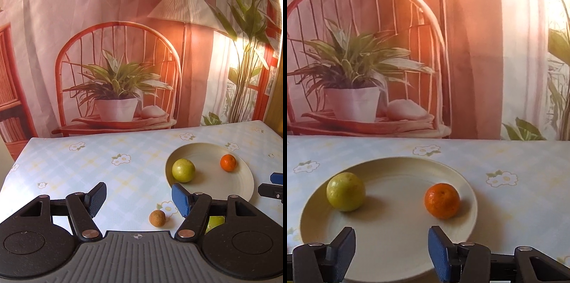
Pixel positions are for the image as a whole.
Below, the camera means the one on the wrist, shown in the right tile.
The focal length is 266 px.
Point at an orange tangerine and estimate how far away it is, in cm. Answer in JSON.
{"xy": [442, 201], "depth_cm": 27.2}
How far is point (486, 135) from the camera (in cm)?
55.3
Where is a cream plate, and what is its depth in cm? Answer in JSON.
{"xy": [404, 263], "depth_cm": 24.4}
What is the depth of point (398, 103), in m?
0.549
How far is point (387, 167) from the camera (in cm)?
36.1
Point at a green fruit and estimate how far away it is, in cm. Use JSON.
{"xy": [346, 192], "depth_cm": 29.8}
